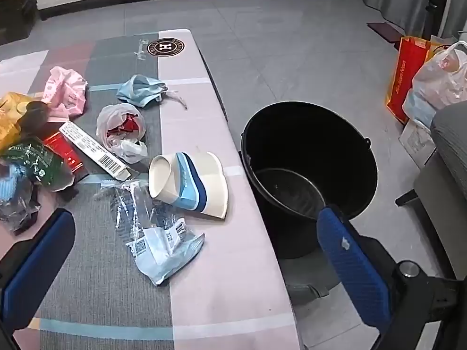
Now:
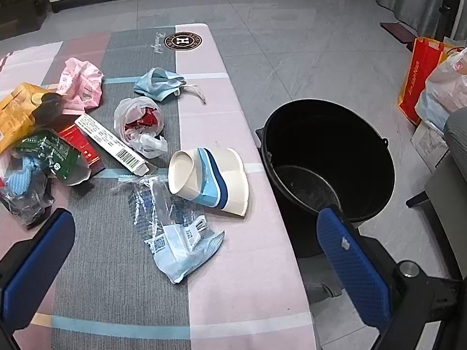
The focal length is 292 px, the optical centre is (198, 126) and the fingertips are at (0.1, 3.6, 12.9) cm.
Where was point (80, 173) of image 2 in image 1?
[63, 179]
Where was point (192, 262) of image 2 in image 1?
[173, 265]
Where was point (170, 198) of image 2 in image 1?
[150, 202]
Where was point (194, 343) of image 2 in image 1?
[177, 344]
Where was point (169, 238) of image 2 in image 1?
[149, 240]
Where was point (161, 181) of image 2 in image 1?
[142, 186]
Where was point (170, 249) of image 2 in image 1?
[151, 252]
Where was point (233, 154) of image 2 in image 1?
[213, 158]
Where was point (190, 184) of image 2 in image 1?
[168, 188]
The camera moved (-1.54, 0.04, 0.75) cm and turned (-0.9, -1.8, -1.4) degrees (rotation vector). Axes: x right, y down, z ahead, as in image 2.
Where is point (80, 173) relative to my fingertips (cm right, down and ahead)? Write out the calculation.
In image 1: (63, 179)
Lens distortion: too large to triangulate
Depth ≈ 32.9 cm
Right of the camera ≈ -14.4 cm
Down from the camera ≈ 5.7 cm
Offset = (right, down, depth) - fingertips = (-14.4, 5.7, 32.9) - (0.1, 3.6, 12.9) = (-14.5, 2.1, 20.0) cm
Would closing now pinch that exact spot? no
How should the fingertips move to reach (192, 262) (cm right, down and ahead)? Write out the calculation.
In image 1: (173, 265)
Lens distortion: too large to triangulate
Depth ≈ 28.5 cm
Right of the camera ≈ -0.6 cm
Down from the camera ≈ 14.5 cm
Offset = (right, down, depth) - fingertips = (-0.6, 14.5, 28.5) - (0.1, 3.6, 12.9) = (-0.7, 10.9, 15.6) cm
Would closing now pinch that exact spot? no
